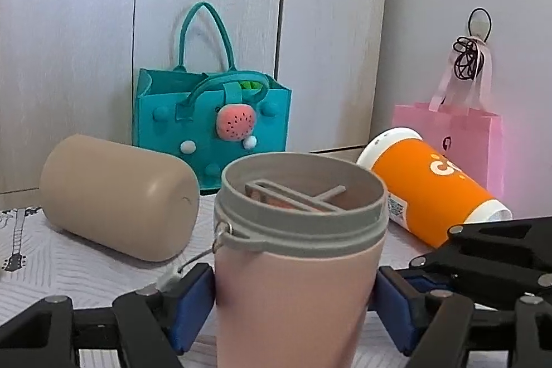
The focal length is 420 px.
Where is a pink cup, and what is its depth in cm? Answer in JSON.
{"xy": [302, 223], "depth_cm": 11.6}
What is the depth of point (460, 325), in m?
0.084
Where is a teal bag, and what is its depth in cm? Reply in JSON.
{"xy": [209, 120], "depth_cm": 72.2}
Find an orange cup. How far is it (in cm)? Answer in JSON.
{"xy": [432, 195], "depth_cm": 32.2}
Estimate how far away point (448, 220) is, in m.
0.307
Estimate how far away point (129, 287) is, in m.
0.243
